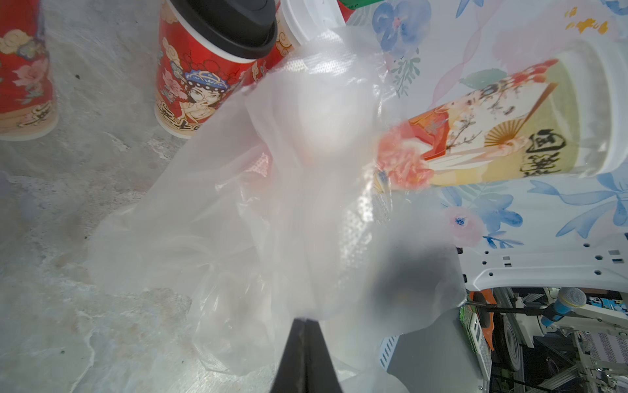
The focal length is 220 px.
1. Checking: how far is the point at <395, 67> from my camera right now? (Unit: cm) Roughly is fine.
Approximately 61 centimetres.
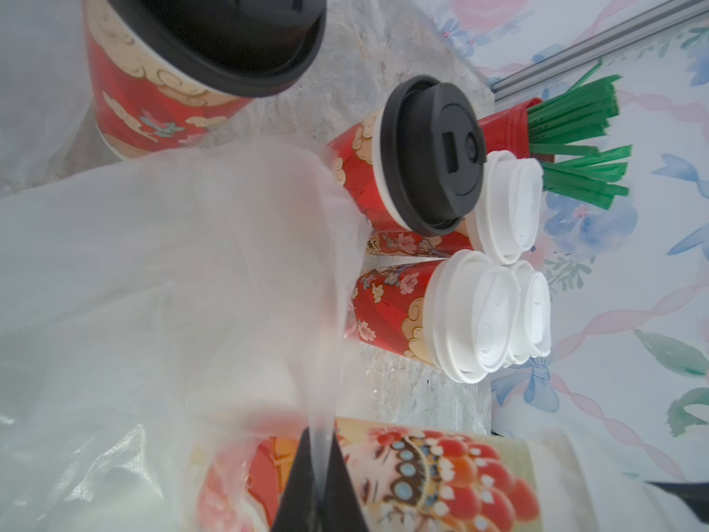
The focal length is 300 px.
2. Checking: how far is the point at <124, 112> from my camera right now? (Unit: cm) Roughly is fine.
Approximately 14 centimetres.
